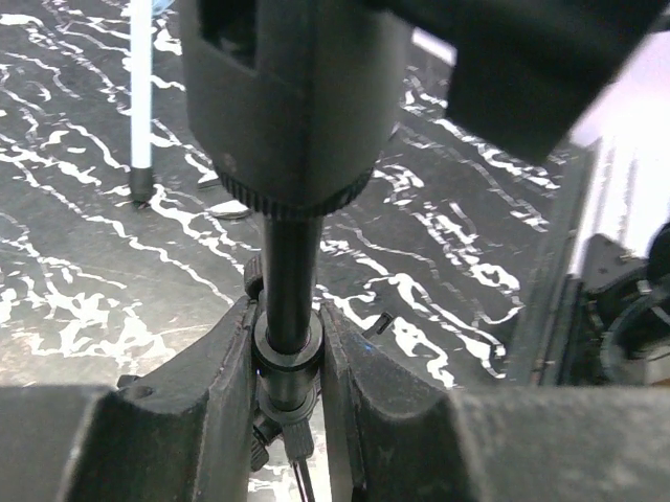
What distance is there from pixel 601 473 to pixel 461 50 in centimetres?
3.9

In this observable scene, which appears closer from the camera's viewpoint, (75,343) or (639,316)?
(75,343)

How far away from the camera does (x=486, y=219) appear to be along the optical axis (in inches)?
17.70

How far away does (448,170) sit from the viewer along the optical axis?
46.9 centimetres

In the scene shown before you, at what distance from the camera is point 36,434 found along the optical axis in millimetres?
30

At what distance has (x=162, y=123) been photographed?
0.38 metres

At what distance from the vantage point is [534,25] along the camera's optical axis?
0.04m

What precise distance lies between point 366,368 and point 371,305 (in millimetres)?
269

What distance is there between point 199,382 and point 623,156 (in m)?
0.65

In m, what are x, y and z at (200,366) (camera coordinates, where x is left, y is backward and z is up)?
(0.026, -0.086, -0.023)

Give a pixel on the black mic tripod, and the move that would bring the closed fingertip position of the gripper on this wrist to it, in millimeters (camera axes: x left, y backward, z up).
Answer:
(289,251), offset (-7, 65, 19)

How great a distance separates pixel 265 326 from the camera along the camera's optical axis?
0.12 metres

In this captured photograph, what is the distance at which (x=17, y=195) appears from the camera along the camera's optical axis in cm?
30.6

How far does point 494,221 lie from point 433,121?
133 mm

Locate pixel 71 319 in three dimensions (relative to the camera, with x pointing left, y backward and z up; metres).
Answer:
(0.169, -0.275, -0.044)

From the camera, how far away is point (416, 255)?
39.6 centimetres

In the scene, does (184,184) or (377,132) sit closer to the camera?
(377,132)

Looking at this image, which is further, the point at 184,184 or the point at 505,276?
the point at 505,276
